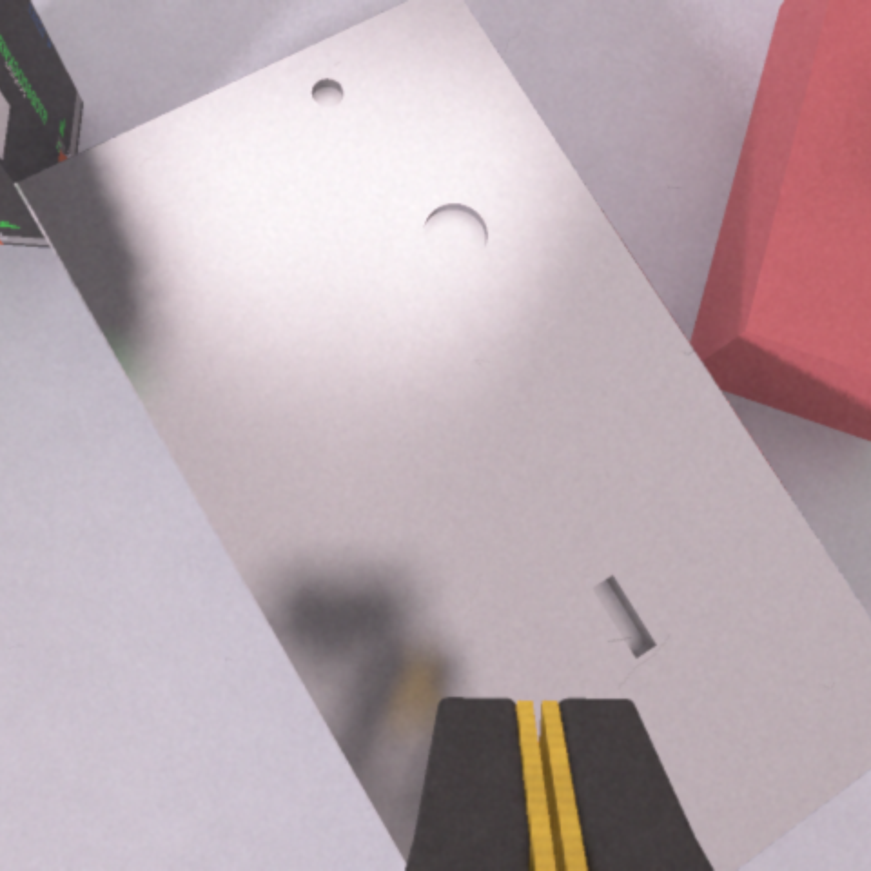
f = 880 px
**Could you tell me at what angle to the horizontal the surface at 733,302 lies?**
90 deg

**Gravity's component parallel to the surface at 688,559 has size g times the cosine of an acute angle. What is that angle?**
90 deg

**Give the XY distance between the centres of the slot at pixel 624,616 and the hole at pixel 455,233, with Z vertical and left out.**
86 millimetres

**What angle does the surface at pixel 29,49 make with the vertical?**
0 deg

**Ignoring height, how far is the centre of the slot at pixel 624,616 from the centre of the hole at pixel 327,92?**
126 millimetres

